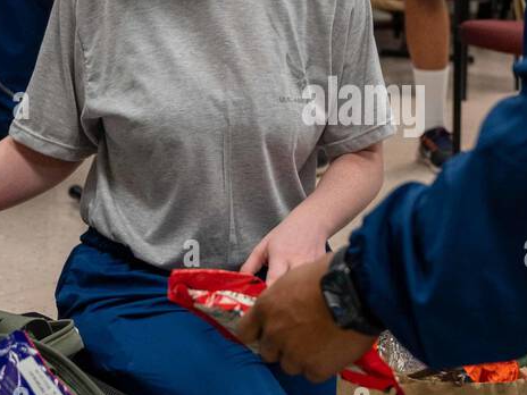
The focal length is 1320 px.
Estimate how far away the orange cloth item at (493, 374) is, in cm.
170.0
